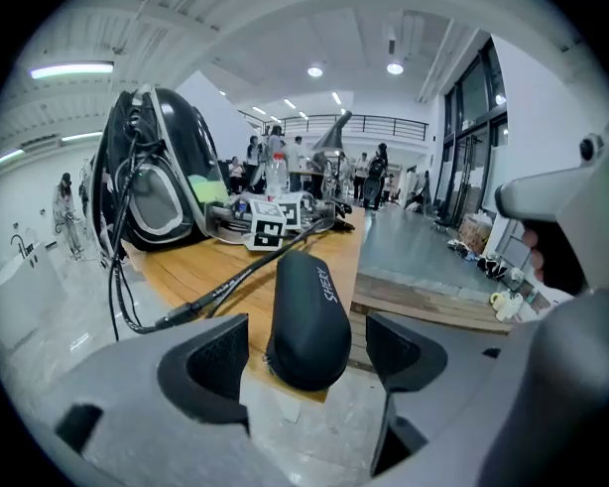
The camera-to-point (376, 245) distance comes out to 1.80 m.
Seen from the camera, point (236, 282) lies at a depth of 0.18 m.
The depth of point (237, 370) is 0.07 m.
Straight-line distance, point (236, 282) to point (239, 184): 4.65 m.
